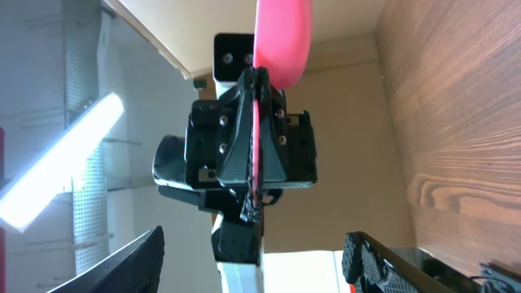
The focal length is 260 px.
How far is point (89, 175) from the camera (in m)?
2.03
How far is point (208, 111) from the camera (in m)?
0.20
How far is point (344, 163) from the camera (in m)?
0.96
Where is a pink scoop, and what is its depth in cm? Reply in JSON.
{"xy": [285, 19], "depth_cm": 14.2}
